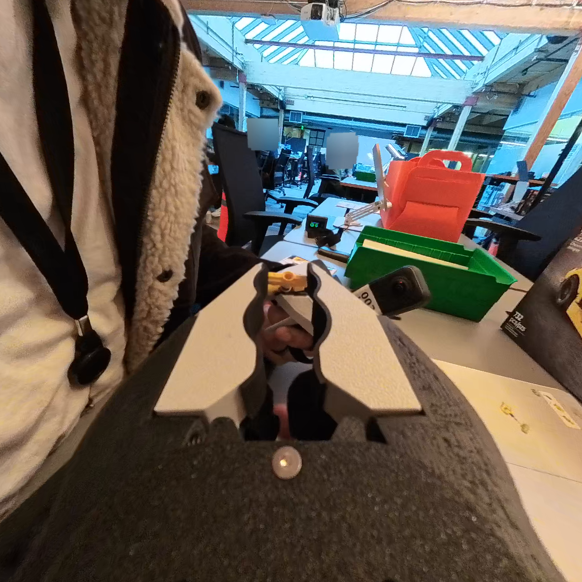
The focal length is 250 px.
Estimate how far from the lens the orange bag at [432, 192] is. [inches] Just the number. 35.6
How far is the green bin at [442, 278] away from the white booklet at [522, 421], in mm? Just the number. 253
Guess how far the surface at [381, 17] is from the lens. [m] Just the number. 3.717
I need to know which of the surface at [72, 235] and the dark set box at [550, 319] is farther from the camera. dark set box at [550, 319]
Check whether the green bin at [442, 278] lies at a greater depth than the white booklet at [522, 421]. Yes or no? Yes.
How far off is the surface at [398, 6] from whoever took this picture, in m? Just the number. 3.643
